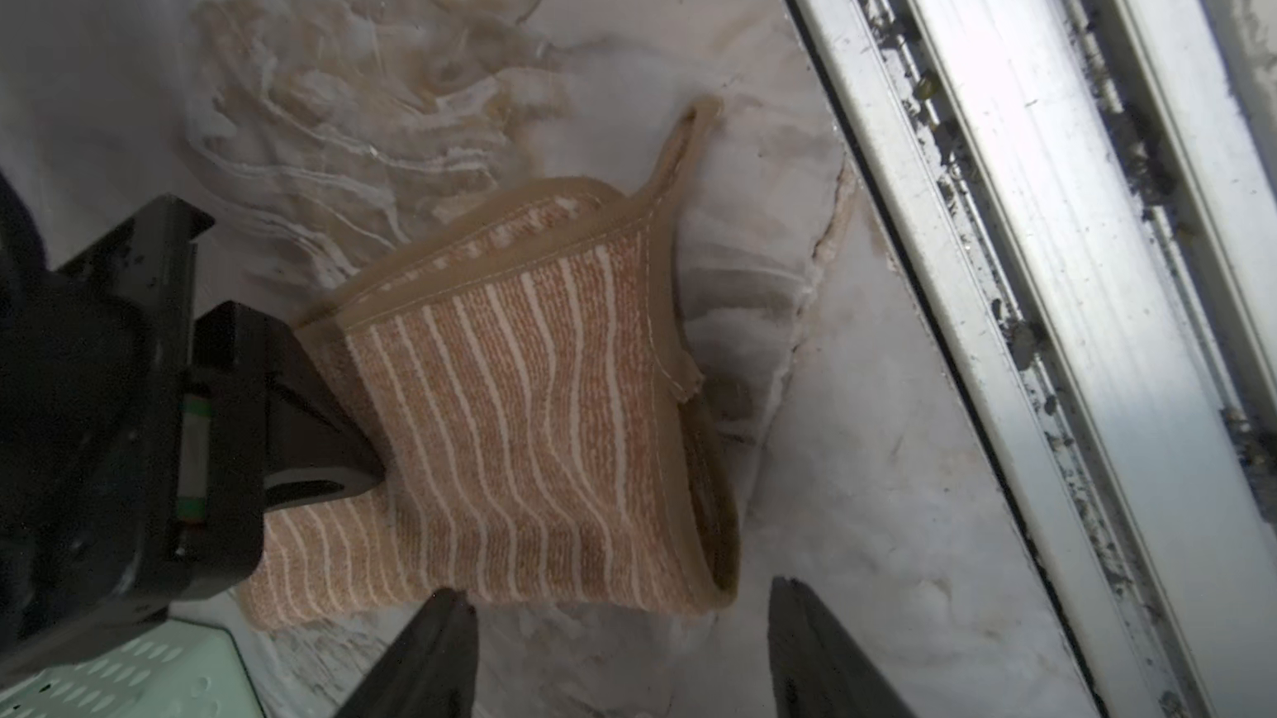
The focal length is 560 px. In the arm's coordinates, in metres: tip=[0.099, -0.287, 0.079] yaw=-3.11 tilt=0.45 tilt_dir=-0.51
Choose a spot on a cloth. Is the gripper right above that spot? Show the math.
Cloth: at (499, 351)
Spot straight below the gripper: (719, 421)
Offset right in the picture ≈ -0.065 m
Offset up in the picture ≈ 0.014 m
Picture right, in the arm's axes = (cos(yaw), sin(yaw)) = (cos(-3.11), sin(-3.11)) = (-1.000, -0.032)
Picture up, in the arm's axes = (-sin(yaw), cos(yaw)) = (0.032, -1.000)
Move = offset right × picture right + offset up × picture up = -0.065 × (-1.000, -0.032) + 0.014 × (0.032, -1.000) = (0.065, -0.012) m
Goal = tip + move = (0.099, -0.287) + (0.065, -0.012) = (0.164, -0.299) m
Distance to move = √(0.065² + (-0.012)²) = 0.066 m
Lined up (within 0.02 m)? 0.066 ≥ 0.02, so no
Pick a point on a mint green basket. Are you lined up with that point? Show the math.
Mint green basket: at (152, 709)
Spot straight below the gripper: (719, 421)
Offset right in the picture ≈ -0.264 m
Offset up in the picture ≈ -0.176 m
Picture right, in the arm's axes = (cos(yaw), sin(yaw)) = (cos(-3.11), sin(-3.11)) = (-1.000, -0.032)
Picture up, in the arm's axes = (-sin(yaw), cos(yaw)) = (0.032, -1.000)
Move = offset right × picture right + offset up × picture up = -0.264 × (-1.000, -0.032) + (-0.176) × (0.032, -1.000) = (0.258, 0.184) m
Goal = tip + move = (0.099, -0.287) + (0.258, 0.184) = (0.357, -0.103) m
Distance to move = √(0.258² + 0.184²) = 0.317 m
Lined up (within 0.02 m)? 0.317 ≥ 0.02, so no
